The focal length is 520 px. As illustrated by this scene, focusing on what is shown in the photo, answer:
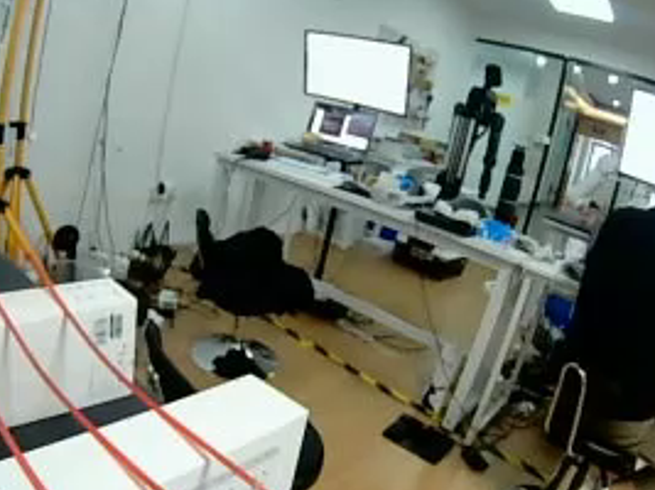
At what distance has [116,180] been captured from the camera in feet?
8.951

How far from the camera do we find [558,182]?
17.625 ft

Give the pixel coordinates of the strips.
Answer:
[79,420]

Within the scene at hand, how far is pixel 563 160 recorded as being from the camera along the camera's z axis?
530.1 cm

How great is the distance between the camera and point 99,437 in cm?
27.2

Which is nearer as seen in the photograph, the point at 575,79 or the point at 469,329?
the point at 469,329

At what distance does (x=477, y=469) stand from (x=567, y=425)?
1.680 ft

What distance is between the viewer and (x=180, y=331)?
2.225 metres

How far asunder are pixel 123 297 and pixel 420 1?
15.886ft

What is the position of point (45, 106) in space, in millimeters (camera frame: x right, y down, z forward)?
(-1382, -712, 2232)

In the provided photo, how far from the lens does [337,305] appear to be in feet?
9.326

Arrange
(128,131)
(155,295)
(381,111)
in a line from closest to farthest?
(155,295) → (381,111) → (128,131)

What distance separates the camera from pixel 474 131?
3.832 m

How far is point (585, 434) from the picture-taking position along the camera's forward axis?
1.245 metres

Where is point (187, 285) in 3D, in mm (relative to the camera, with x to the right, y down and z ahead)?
(-756, 215, 2729)

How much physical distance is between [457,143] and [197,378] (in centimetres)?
278.5

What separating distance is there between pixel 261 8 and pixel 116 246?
178.1cm

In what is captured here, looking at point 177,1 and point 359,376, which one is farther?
point 177,1
